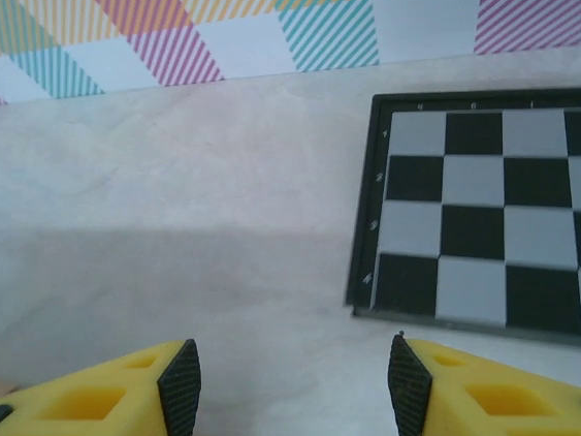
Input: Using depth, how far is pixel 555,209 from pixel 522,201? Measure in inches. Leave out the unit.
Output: 0.8
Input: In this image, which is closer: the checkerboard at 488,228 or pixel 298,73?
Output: checkerboard at 488,228
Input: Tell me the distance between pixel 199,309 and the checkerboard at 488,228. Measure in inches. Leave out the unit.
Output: 9.3
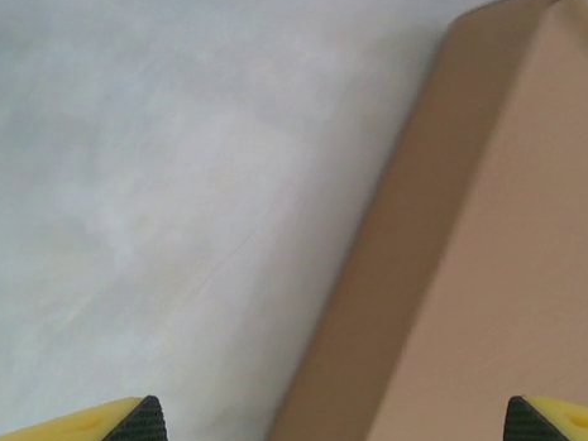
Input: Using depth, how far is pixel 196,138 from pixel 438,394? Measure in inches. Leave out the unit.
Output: 4.4
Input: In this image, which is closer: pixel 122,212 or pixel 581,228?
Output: pixel 122,212
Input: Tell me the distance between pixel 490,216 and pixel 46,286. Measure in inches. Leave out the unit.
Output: 5.3
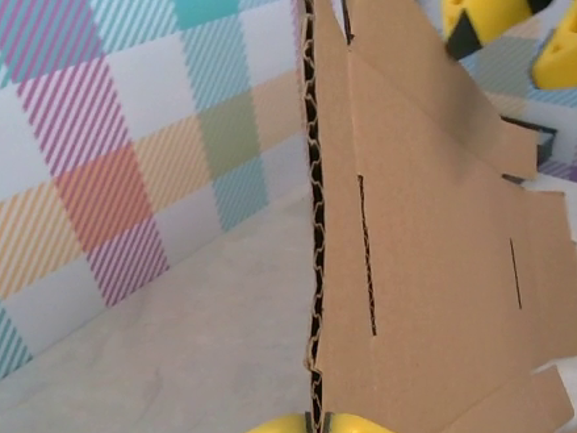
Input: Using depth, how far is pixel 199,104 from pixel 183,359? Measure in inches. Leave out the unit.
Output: 11.0
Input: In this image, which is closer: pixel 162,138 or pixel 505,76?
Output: pixel 162,138
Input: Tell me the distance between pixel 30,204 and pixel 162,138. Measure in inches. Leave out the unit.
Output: 6.0
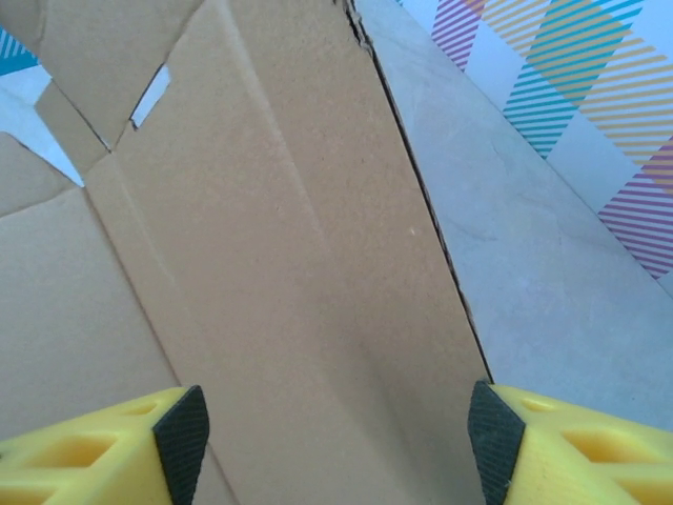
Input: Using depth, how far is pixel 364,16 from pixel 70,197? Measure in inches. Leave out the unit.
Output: 21.6
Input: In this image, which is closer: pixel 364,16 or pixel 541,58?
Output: pixel 541,58
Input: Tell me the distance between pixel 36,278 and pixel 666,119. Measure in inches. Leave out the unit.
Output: 19.4
